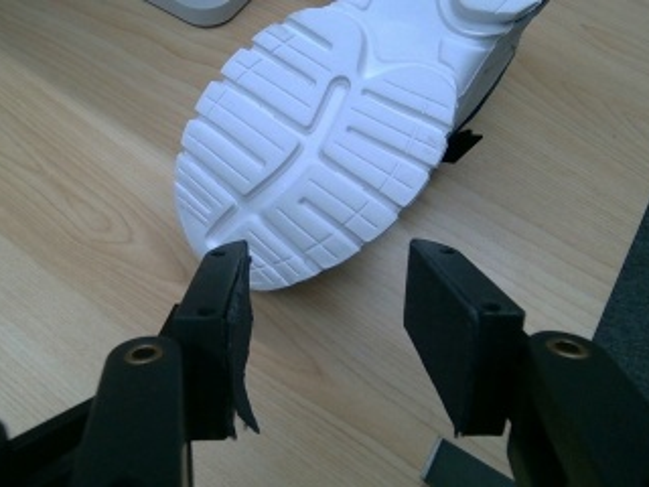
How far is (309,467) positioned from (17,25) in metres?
0.312

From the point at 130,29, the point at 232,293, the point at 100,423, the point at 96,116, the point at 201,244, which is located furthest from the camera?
the point at 130,29

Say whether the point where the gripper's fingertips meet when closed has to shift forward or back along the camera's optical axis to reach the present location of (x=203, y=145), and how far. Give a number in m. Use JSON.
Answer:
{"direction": "forward", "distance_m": 0.072}

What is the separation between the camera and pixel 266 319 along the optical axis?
213mm

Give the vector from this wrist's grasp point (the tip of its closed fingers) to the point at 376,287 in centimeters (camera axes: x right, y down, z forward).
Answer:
(2.5, 1.6, 11.3)

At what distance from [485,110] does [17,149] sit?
0.274m

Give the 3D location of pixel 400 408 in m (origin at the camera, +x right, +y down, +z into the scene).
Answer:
(0.034, 0.076, 0.205)

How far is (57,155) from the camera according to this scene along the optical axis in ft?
0.769

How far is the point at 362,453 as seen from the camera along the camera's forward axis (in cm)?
19.6

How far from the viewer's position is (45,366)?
0.194 m

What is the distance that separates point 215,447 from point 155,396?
151mm

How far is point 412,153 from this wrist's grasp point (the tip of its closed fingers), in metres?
0.074

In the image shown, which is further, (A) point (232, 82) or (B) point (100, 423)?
(A) point (232, 82)

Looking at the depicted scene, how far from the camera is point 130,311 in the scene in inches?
8.17

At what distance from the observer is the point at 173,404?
0.057 meters

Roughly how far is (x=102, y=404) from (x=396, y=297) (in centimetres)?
18.0

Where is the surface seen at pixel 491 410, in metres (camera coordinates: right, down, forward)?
(0.029, 0.029, 0.078)

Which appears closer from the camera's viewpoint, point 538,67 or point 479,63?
point 479,63

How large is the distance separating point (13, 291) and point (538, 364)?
23.0cm

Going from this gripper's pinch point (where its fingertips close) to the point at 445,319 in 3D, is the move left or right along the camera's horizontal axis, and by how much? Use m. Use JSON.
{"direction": "right", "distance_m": 0.022}

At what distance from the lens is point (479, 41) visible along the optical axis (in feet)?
0.567

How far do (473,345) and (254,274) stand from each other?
12.3 cm

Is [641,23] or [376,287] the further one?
[641,23]

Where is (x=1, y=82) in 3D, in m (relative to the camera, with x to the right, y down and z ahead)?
(-0.194, -0.097, 0.249)

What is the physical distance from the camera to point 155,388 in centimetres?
6.0

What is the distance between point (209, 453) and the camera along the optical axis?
18.9 centimetres

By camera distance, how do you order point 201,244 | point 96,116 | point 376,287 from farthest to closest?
point 96,116
point 376,287
point 201,244
